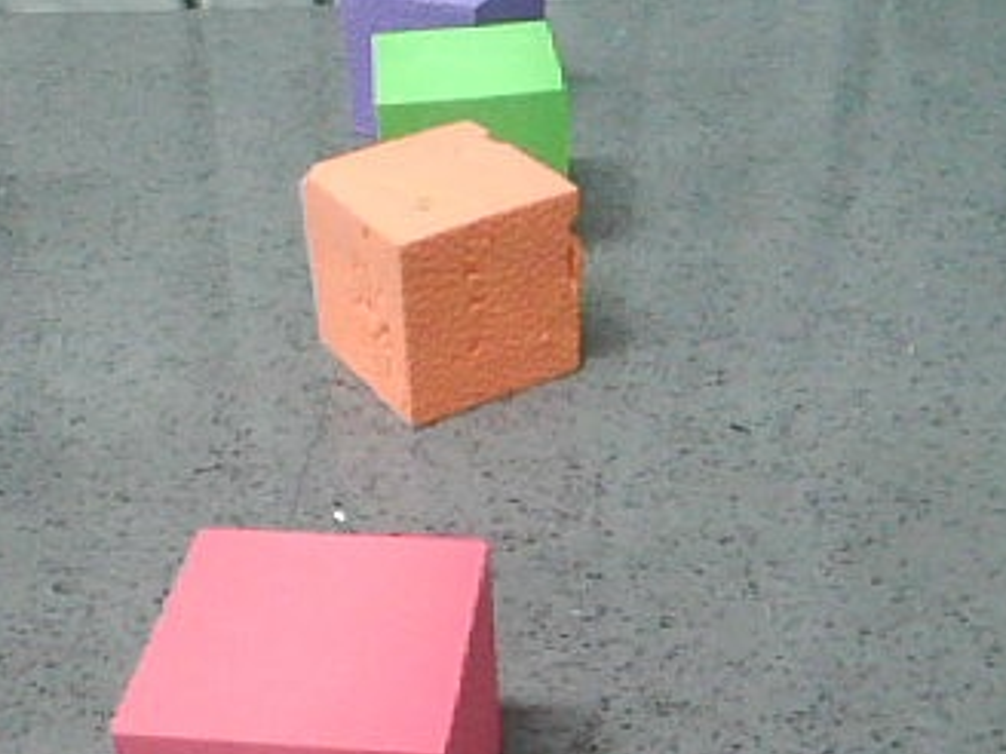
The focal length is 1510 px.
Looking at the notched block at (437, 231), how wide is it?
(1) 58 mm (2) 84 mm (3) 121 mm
2
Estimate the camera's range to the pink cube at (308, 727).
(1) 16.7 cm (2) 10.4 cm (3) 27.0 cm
3
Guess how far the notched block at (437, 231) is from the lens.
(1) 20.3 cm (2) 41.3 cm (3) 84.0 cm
2
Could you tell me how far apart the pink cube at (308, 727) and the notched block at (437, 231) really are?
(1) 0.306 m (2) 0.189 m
2
